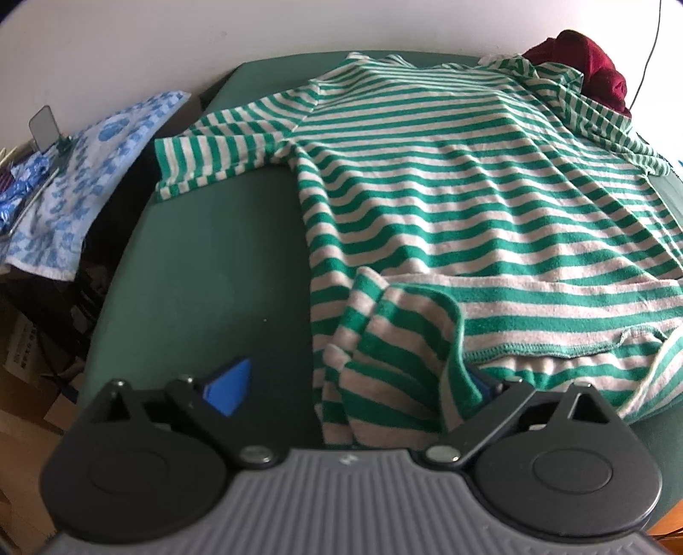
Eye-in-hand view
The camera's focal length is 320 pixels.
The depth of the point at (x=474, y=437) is 2.5 in.
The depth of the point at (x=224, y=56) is 20.3 in.
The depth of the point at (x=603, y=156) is 11.7 in.
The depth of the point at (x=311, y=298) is 7.1 in.
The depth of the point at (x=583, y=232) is 8.2 in.
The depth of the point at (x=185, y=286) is 7.6 in.
